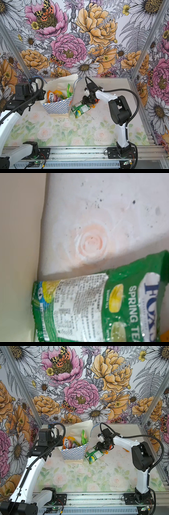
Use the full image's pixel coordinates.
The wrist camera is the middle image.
In terms of distance to the camera, between the point at column 130, row 296 and the point at column 37, row 255 the larger belongs to the point at column 37, row 255.
Of the point at column 90, row 178 and the point at column 167, row 188, the shallower in depth is the point at column 167, row 188.
The point at column 107, row 209 is at a depth of 14 cm.
